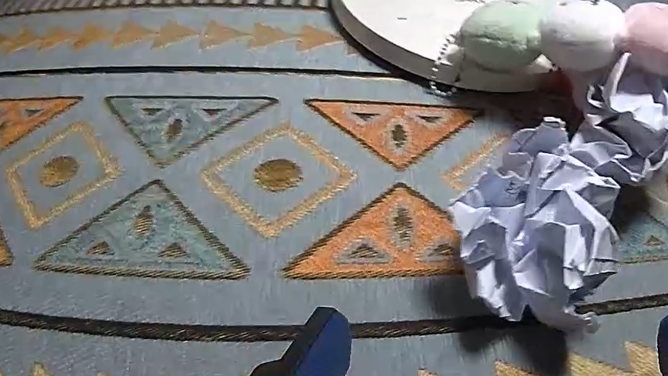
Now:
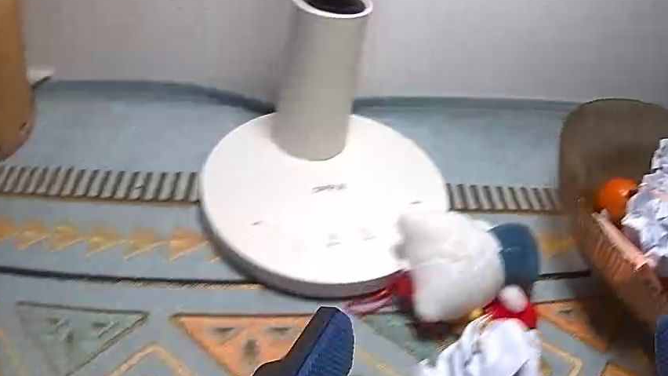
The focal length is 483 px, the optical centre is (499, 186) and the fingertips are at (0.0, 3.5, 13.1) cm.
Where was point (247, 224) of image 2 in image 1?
[392, 18]
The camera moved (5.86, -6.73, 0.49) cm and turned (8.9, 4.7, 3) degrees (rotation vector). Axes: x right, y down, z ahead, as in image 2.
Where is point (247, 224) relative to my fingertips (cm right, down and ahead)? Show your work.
In image 1: (392, 18)
Lens distortion: too large to triangulate
Depth ≈ 23.9 cm
Right of the camera ≈ -13.9 cm
Down from the camera ≈ 2.1 cm
From the fingertips = (right, down, depth) − fingertips = (-13.9, 2.1, 23.9) − (0.0, 3.5, 13.1) = (-13.9, -1.4, 10.8) cm
If I closed now, would that point be between the fingertips? no
